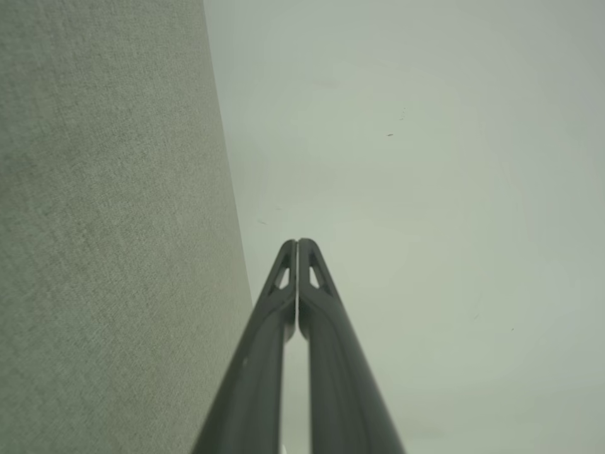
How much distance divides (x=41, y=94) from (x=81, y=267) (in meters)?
0.090

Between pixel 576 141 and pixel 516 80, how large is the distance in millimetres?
143

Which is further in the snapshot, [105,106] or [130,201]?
[130,201]

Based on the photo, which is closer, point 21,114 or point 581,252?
point 21,114

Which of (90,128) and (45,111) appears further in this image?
(90,128)

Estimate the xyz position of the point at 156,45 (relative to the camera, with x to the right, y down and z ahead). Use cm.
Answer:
(-12.3, -15.4, 25.3)

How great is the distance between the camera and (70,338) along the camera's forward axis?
155mm

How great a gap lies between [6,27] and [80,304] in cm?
13.8

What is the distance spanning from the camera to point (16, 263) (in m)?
0.128

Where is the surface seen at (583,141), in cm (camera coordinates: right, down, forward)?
(43.9, -13.4, 47.3)

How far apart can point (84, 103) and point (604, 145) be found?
67.2 centimetres

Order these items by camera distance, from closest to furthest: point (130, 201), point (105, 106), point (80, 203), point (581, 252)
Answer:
1. point (80, 203)
2. point (105, 106)
3. point (130, 201)
4. point (581, 252)

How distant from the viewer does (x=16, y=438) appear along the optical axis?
0.406 feet

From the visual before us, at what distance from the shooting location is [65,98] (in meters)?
0.157

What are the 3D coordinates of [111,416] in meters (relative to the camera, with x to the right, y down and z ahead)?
(-0.124, 0.124, 0.184)

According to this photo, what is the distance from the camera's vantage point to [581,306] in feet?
1.937

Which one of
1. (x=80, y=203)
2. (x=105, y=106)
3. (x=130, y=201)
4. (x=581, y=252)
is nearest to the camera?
(x=80, y=203)

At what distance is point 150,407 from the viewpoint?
227 millimetres

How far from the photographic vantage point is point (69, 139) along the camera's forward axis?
15.9 cm

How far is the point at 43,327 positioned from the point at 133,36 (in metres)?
0.207

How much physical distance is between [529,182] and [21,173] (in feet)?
2.062

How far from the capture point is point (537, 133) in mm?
475

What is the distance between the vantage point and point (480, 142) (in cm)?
48.8
